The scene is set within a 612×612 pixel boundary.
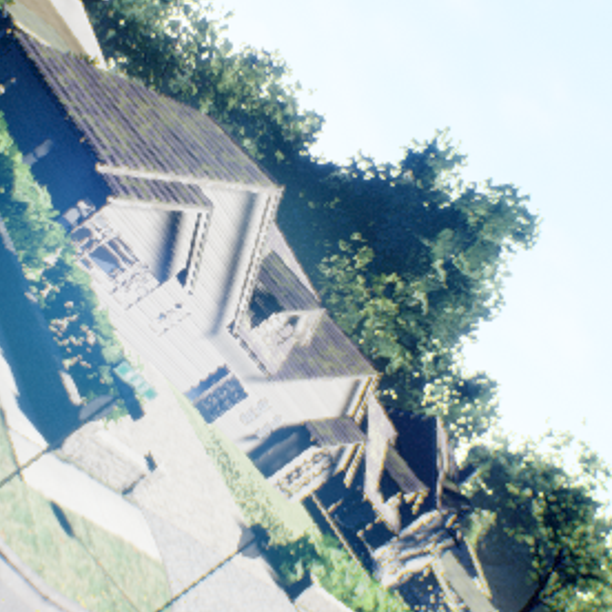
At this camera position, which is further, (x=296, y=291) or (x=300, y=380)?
(x=300, y=380)

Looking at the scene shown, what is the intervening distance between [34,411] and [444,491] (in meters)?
48.3

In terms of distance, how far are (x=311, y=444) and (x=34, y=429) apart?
84.4ft

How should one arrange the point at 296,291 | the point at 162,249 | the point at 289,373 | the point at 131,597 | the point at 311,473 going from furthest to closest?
the point at 311,473 → the point at 289,373 → the point at 296,291 → the point at 162,249 → the point at 131,597

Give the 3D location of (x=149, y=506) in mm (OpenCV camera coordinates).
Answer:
(-3495, 4318, 15432)

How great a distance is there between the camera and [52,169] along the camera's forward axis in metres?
21.1

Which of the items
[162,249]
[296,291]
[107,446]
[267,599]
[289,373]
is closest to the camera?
[107,446]

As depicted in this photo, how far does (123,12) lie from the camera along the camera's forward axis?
244 feet

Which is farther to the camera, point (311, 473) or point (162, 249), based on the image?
point (311, 473)

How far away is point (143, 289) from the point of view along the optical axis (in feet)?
81.5

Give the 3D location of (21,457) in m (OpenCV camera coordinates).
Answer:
(-4.41, 2.31, 10.54)

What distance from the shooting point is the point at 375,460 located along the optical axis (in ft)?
163

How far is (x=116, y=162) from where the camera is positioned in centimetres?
2048

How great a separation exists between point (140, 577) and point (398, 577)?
2129 inches

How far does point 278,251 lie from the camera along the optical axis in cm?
3428

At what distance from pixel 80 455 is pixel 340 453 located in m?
27.3

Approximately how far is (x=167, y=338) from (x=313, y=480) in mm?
15427

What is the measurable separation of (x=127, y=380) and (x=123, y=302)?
15.1 m

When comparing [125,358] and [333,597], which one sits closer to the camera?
[125,358]

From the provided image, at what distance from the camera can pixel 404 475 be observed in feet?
167

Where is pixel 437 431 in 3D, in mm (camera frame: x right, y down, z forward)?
(9682, 9451, 57884)

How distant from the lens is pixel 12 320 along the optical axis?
1392 centimetres

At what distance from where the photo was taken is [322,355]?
35816 mm
